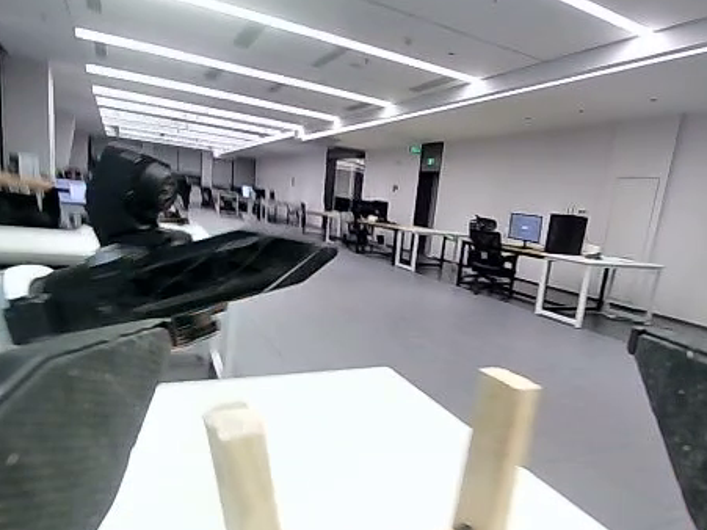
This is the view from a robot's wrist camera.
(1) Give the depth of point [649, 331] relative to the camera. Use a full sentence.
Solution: By my estimate, point [649, 331] is 0.083 m from the camera.
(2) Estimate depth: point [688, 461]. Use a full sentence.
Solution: The range from the camera to point [688, 461] is 0.070 m.
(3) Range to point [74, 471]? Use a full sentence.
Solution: Point [74, 471] is at a depth of 0.068 m.
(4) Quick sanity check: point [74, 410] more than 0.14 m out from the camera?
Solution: no
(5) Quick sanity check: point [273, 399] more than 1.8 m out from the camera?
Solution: no
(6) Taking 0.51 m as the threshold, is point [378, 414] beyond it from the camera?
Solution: yes
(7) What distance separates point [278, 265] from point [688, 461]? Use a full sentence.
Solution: The actual distance between point [278, 265] and point [688, 461] is close to 0.167 m.
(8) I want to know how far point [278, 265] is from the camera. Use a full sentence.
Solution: The z-distance from the camera to point [278, 265] is 0.209 m.
